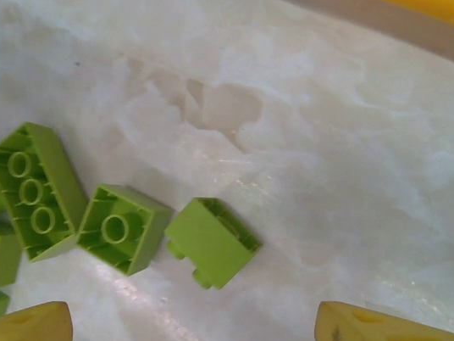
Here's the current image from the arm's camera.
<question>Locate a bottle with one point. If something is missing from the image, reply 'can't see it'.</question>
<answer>can't see it</answer>
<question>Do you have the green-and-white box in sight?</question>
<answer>No</answer>
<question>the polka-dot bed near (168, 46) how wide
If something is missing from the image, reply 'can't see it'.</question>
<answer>can't see it</answer>
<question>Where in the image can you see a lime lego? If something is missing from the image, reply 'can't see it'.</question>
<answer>(213, 240)</answer>
